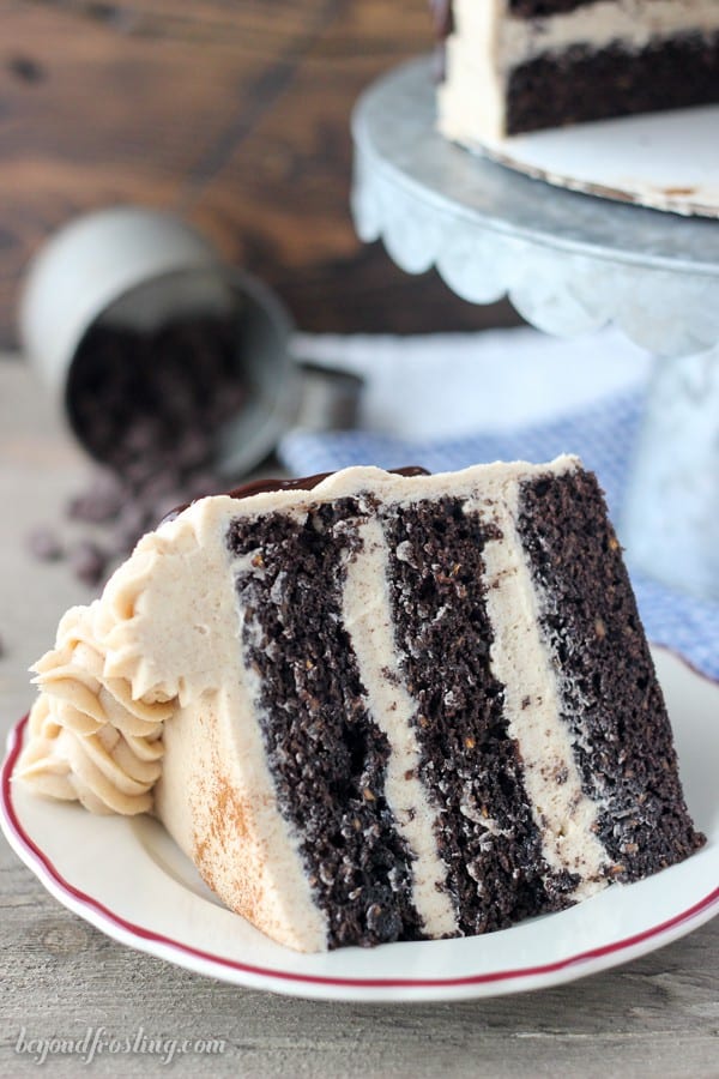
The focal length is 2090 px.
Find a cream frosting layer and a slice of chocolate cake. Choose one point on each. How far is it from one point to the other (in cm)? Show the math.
Cream frosting layer: pixel (393, 723), depth ≈ 39.1 cm
Slice of chocolate cake: pixel (378, 701), depth ≈ 39.0 cm
Difference across the image ≈ 0.5 cm
Depth difference = 39.1 − 39.0 = 0.1 cm
Distance = √(difference across the image² + depth difference²) = √(0.5² + 0.1²) = 0.5 cm
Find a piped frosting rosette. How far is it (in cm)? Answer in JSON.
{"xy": [98, 707], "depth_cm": 40.0}
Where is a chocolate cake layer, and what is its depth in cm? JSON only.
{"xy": [321, 722], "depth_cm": 38.4}
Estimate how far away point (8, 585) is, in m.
0.587
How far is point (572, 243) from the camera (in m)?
0.451
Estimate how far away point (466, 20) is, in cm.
53.8
